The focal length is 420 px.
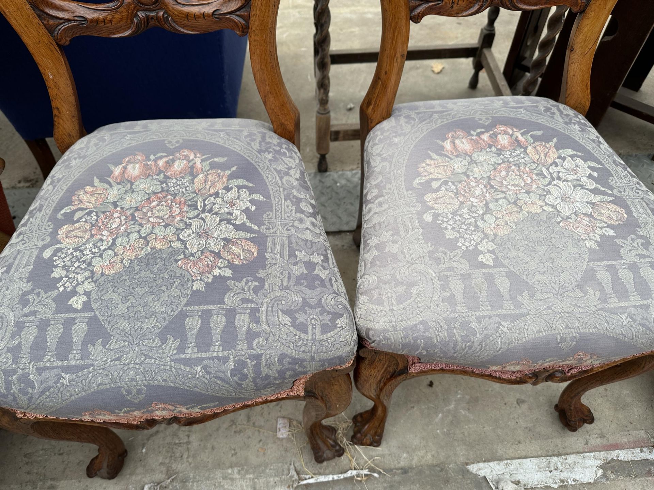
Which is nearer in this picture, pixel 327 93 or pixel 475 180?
pixel 475 180

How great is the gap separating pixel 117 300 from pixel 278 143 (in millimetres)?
407

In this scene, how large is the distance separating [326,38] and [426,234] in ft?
2.49

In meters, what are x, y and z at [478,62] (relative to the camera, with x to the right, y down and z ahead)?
(0.60, -0.72, 1.66)

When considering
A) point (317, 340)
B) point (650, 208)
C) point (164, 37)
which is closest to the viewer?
point (317, 340)

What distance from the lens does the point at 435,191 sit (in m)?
0.71

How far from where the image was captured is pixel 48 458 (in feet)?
3.10

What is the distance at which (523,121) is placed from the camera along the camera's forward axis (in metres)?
0.81

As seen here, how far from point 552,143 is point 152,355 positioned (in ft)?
2.48

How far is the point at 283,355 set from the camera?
57 cm

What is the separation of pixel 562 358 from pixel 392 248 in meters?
0.29

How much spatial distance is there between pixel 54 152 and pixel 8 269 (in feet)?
3.80

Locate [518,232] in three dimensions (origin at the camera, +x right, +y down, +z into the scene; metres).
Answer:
(0.30, -0.02, 0.65)

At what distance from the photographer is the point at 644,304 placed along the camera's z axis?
59 cm

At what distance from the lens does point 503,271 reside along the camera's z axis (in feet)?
2.02

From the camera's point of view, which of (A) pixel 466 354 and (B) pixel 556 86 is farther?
(B) pixel 556 86

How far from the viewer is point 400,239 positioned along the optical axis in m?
0.66

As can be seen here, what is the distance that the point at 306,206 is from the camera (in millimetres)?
728

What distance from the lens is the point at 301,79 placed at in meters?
1.92

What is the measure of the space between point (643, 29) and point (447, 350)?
1168 mm

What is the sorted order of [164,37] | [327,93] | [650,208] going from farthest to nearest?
1. [327,93]
2. [164,37]
3. [650,208]

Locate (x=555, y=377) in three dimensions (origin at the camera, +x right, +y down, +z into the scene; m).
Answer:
(0.39, 0.23, 0.71)

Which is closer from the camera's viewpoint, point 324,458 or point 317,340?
point 317,340
